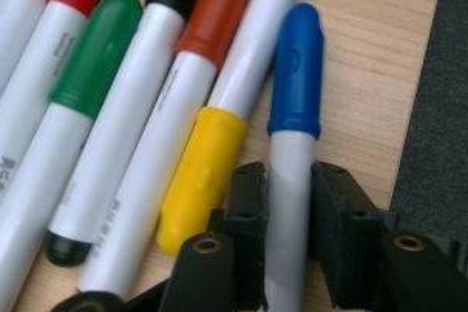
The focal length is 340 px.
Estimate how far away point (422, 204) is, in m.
0.763
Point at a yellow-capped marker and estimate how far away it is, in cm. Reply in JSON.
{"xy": [203, 172], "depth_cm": 10.4}
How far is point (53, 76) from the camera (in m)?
0.111
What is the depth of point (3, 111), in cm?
10.6
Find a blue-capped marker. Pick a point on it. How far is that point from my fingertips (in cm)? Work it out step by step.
Where the fingertips would meet: pixel (285, 191), depth ≈ 11.2 cm
Blue-capped marker: pixel (295, 81), depth ≈ 9.3 cm
Forward = object depth − fingertip depth = 9.3 − 11.2 = -1.9 cm
Right of the fingertips ≈ 0.1 cm
Down from the fingertips ≈ -3.2 cm
Straight-line distance = √(forward² + right² + down²) = √((-1.9)² + 0.1² + (-3.2)²) = 3.7 cm
